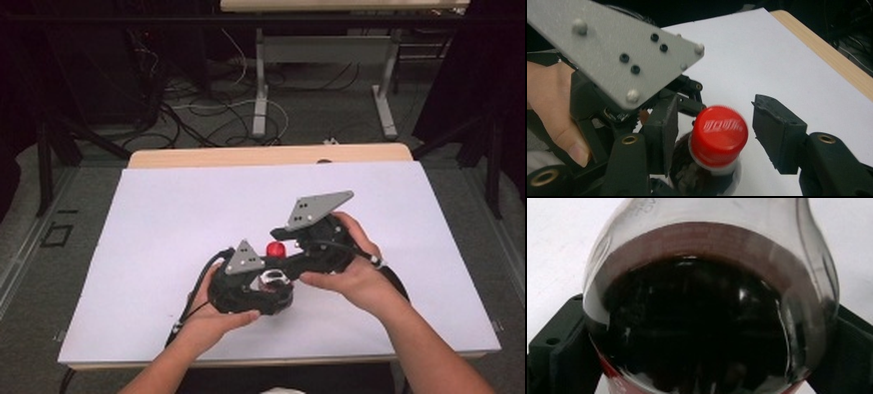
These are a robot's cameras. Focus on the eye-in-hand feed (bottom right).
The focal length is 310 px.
Find the distance between the surface at (723, 241) and the surface at (724, 267). I need it in inches. 0.2 inches.
Does the surface at (724, 267) lie beyond 5 inches of the camera? No.
am i right that the surface at (543, 239) is further from camera than the surface at (676, 246) Yes.
What's the camera depth reading for the surface at (723, 241) in inches? 2.6 inches.
